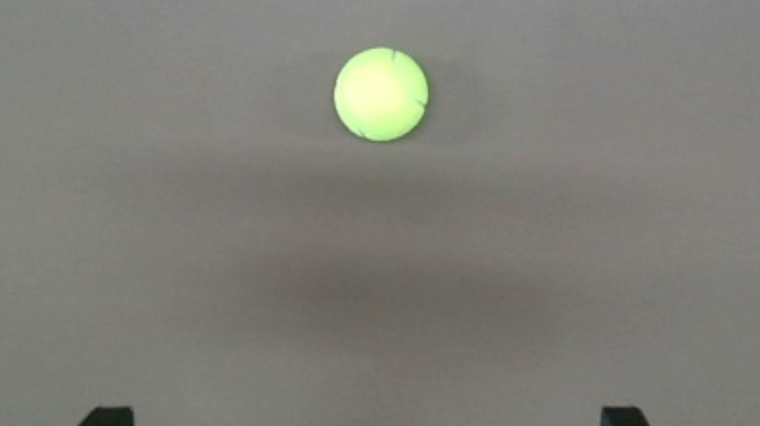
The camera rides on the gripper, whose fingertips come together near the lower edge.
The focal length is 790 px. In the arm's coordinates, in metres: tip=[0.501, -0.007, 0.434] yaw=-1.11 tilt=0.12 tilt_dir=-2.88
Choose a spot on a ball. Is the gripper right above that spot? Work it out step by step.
Ball: pixel (384, 92)
Spot straight below the gripper: (418, 90)
Error right in the image ~ -0.023 m
Error up in the image ~ 0.000 m
Image right, in the arm's axes = (cos(yaw), sin(yaw)) = (cos(-1.11), sin(-1.11)) = (0.445, -0.896)
Image up, in the arm's axes = (-sin(yaw), cos(yaw)) = (0.896, 0.445)
Move = error right * image right + error up * image up = -0.023 * (0.445, -0.896) + 0.000 * (0.896, 0.445) = (-0.010, 0.021) m
New position = tip + move = (0.501, -0.007) + (-0.010, 0.021) = (0.491, 0.014) m
Distance to move = sqrt((-0.010)**2 + 0.021**2) = 0.023 m
Lined up (within 0.02 m)? 0.023 >= 0.02, so no
